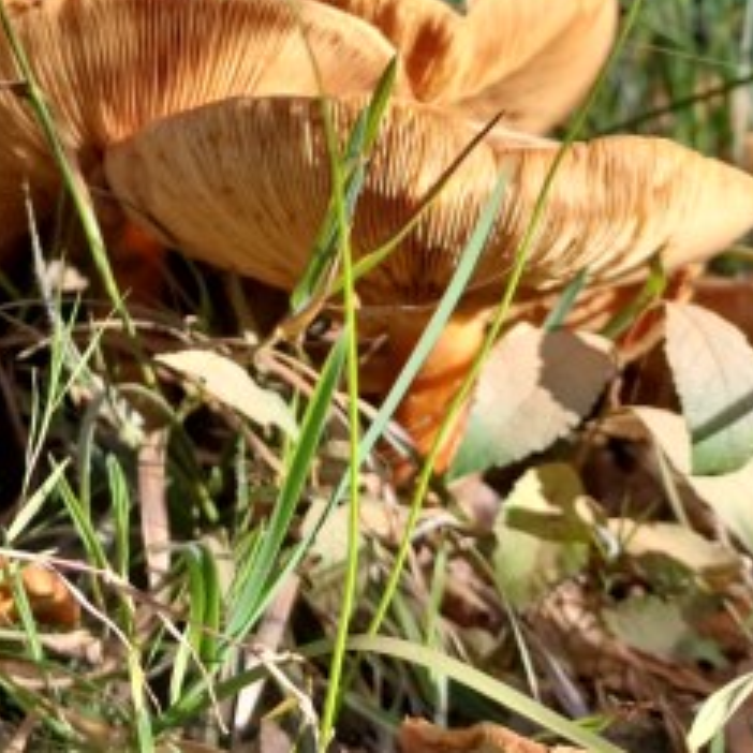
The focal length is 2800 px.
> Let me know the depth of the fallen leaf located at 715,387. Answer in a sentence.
That's 35.7 cm.
